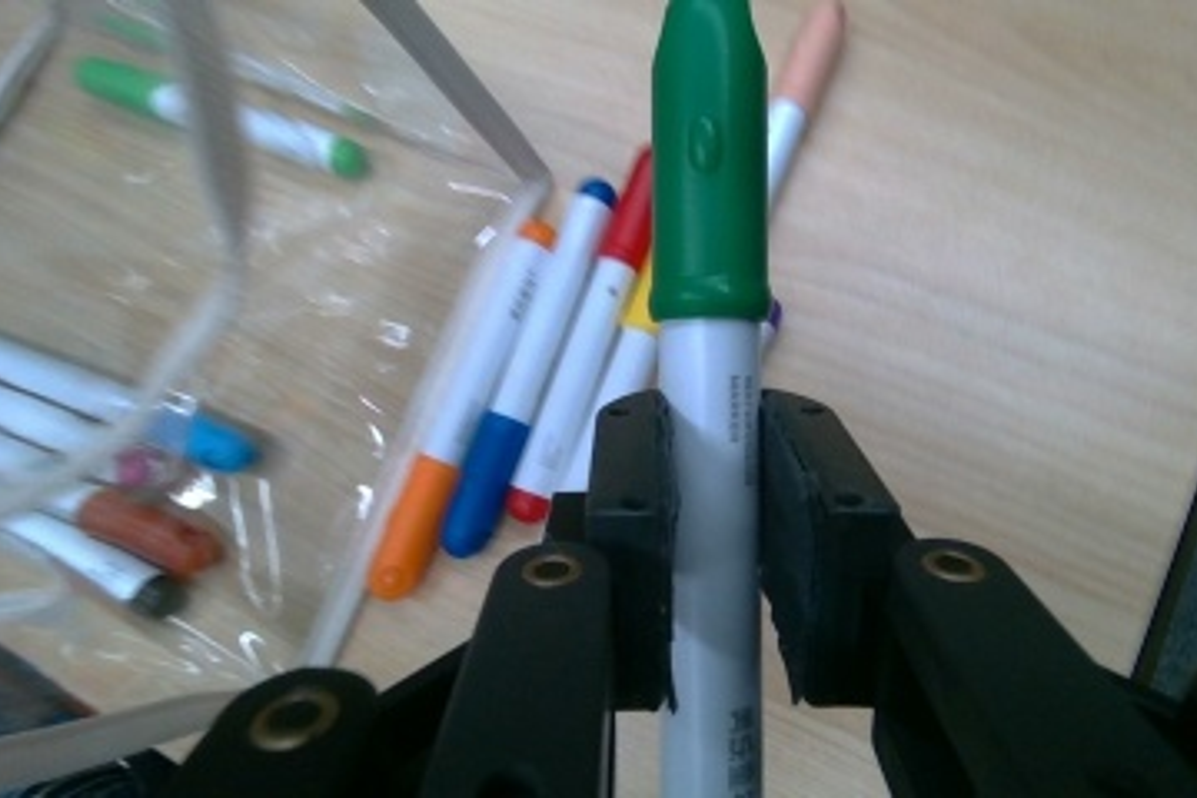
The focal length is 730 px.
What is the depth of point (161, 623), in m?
0.247
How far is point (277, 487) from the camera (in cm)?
25.3
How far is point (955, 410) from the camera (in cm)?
23.2
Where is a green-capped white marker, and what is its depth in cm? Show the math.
Location: (706, 184)
Opposite edges: (666, 399), (759, 399)
Apparent size = 759 - 666 = 93 px
Real size ≈ 1.4 cm
Depth = focal length × real size / apparent size = 730 × 1.4 / 93 = 11.0 cm
